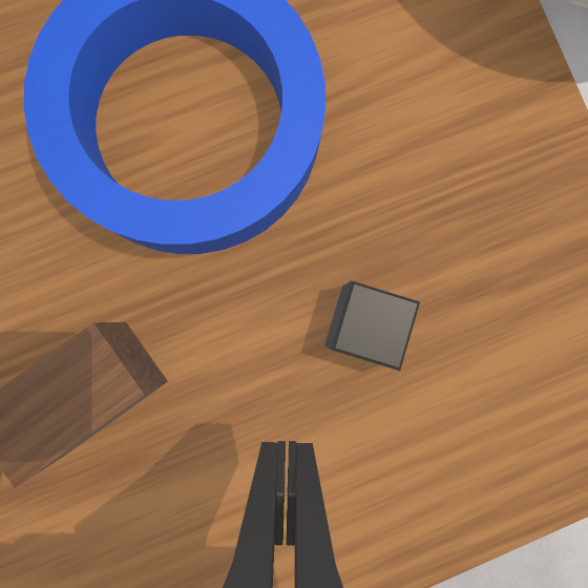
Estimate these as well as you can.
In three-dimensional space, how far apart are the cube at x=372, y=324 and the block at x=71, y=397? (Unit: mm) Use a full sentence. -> The direct distance between the cube at x=372, y=324 and the block at x=71, y=397 works out to 103 mm.
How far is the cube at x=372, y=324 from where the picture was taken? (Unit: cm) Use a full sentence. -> The cube at x=372, y=324 sits 15.8 cm from the camera.
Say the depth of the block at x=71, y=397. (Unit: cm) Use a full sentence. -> The depth of the block at x=71, y=397 is 14.7 cm.
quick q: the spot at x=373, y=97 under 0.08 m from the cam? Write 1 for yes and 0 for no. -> 0
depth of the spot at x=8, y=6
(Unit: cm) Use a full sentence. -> In this image, the depth of the spot at x=8, y=6 is roughly 18.5 cm.
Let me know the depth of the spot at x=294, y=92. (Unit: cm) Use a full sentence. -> Measured from the camera, the spot at x=294, y=92 is 16.3 cm away.
